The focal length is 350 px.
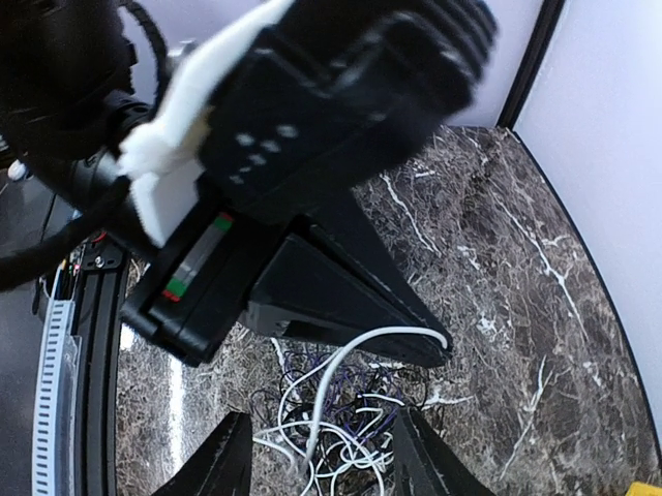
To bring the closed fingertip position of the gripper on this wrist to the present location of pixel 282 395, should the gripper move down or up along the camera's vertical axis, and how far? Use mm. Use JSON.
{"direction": "down", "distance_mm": 106}

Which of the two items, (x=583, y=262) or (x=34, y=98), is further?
(x=583, y=262)

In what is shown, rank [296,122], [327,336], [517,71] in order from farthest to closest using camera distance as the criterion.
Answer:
1. [517,71]
2. [327,336]
3. [296,122]

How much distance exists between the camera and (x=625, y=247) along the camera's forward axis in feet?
1.360

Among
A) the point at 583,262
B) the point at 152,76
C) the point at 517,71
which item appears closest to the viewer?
the point at 583,262

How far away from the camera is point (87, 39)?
77mm

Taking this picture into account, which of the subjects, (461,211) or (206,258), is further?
(461,211)

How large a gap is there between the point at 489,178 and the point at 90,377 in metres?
0.669

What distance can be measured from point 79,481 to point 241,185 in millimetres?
436

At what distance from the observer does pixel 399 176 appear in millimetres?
547

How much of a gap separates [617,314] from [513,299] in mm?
218

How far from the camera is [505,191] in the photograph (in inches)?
21.34

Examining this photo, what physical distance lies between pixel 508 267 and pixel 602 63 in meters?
0.382

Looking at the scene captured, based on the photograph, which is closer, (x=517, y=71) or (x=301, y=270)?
(x=301, y=270)

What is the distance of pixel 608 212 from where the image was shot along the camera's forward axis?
0.445 meters

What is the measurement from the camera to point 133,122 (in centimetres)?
10.7

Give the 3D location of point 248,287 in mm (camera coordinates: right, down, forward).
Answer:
(-20, 11, 98)

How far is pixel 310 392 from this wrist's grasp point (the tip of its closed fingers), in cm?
28.8

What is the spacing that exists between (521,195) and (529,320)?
23.5 centimetres

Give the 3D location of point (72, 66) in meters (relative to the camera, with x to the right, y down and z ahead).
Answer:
(-0.074, -0.055, 0.078)

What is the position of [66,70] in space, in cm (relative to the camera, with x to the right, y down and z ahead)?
(-7.6, -5.3, 7.8)

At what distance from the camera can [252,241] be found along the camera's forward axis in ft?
0.335

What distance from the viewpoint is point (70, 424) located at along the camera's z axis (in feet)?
1.024

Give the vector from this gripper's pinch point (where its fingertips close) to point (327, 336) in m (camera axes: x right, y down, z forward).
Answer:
(0.002, -0.018, 0.041)

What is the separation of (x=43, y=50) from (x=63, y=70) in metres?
0.010

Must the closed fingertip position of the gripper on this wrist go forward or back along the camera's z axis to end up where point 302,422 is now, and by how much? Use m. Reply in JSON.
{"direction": "forward", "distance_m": 0.248}

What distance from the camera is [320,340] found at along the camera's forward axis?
0.137 metres
